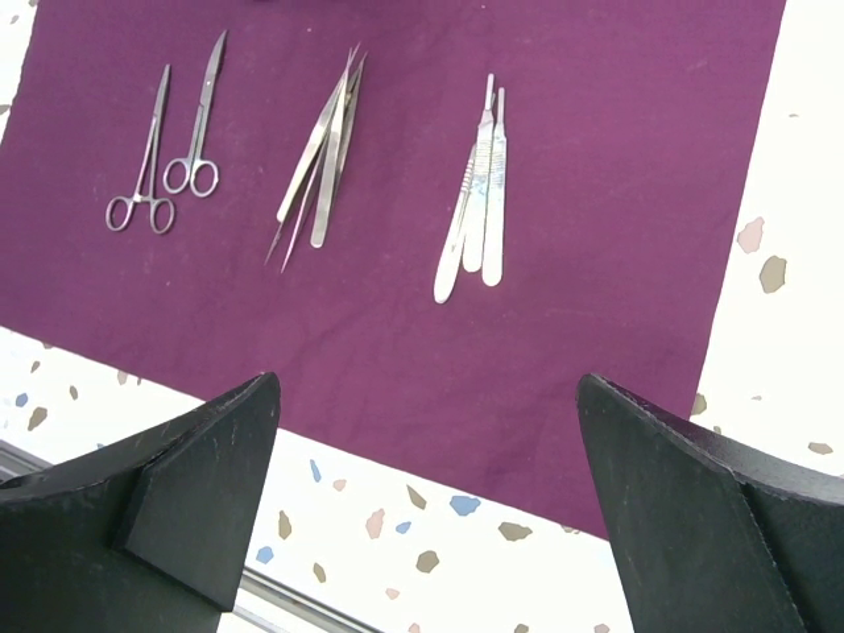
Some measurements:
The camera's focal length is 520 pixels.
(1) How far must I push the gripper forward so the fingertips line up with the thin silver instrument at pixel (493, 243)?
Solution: 0.158 metres
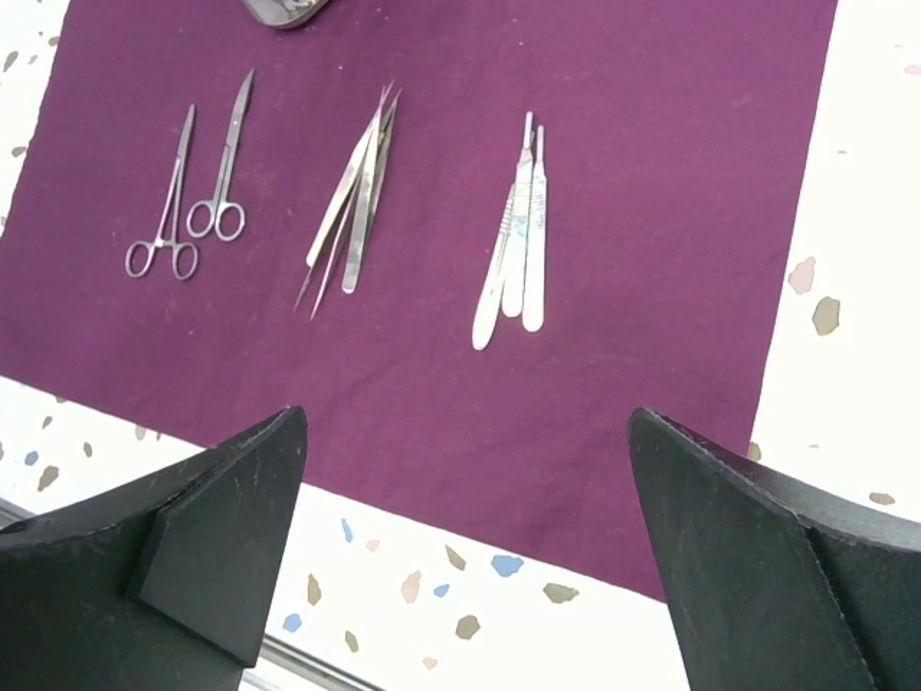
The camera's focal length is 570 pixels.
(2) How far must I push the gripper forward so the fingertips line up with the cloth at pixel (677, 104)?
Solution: 0.229 metres
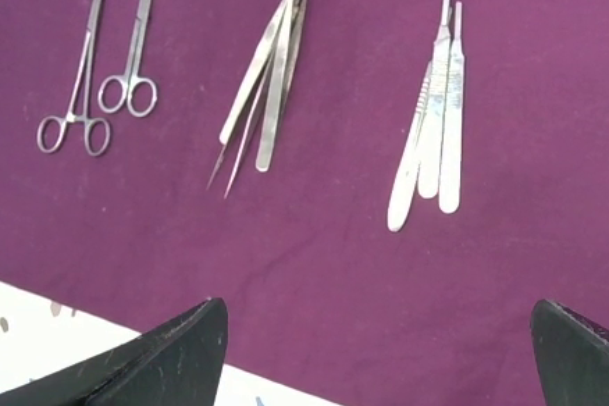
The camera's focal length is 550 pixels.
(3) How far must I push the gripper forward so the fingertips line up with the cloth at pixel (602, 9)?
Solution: 0.207 metres
